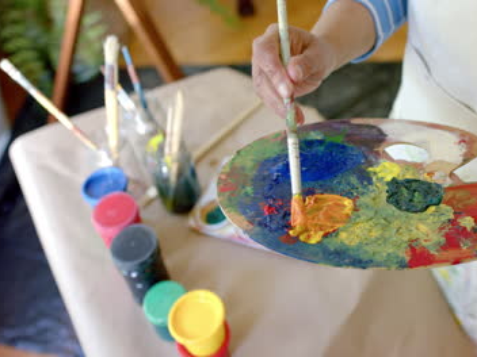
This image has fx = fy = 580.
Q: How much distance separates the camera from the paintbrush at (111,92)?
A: I'd estimate 87.1 centimeters.
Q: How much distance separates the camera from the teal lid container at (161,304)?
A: I'd estimate 74.7 centimeters.
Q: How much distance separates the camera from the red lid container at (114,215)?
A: I'd estimate 82.0 centimeters.
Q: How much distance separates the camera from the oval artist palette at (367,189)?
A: I'd estimate 66.7 centimeters.
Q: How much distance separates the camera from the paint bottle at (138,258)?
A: I'd estimate 75.0 centimeters.
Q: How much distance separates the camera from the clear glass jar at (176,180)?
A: I'd estimate 87.6 centimeters.
